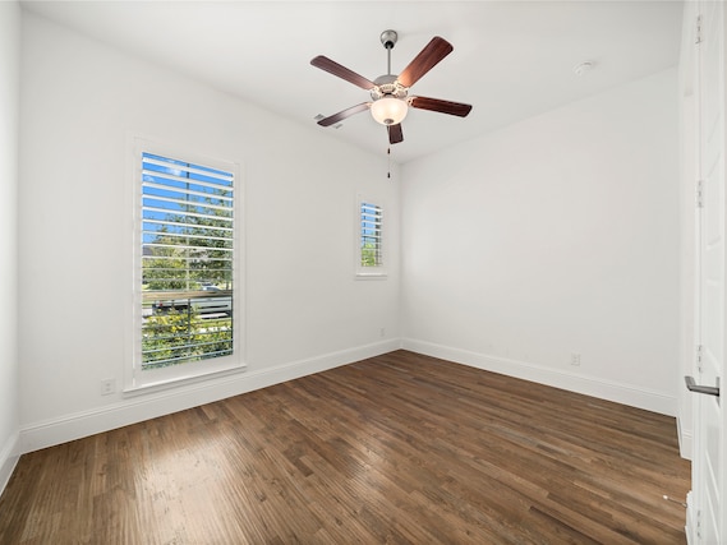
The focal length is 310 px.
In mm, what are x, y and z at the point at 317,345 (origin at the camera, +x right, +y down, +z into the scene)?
(-582, 950, 4079)

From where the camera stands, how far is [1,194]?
6.59ft

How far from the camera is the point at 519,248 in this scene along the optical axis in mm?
3717

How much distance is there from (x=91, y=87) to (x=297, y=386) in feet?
10.7

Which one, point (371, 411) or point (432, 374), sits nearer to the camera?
point (371, 411)

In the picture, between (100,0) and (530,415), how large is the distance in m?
4.60

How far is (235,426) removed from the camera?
8.71 ft

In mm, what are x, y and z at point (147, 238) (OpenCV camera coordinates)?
(-1872, -301, 2801)

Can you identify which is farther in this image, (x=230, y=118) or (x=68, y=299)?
(x=230, y=118)

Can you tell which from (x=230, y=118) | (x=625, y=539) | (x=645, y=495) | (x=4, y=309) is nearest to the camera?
(x=625, y=539)

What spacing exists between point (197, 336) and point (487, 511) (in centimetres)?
278

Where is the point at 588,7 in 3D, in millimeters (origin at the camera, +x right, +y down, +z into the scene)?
(1562, -1838, 2073)

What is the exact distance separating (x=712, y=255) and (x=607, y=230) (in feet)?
7.96

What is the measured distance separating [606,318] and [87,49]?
5.21 m

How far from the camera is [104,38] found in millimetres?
2595

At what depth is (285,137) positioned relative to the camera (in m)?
3.76

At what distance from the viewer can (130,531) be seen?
5.33 ft

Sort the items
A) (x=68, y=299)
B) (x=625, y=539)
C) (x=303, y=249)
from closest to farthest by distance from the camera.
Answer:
(x=625, y=539), (x=68, y=299), (x=303, y=249)

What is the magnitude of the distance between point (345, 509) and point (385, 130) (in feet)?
12.8

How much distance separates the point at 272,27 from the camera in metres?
2.39

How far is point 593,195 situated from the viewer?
314 cm

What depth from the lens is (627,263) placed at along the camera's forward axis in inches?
115

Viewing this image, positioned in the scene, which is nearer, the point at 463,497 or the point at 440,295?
the point at 463,497
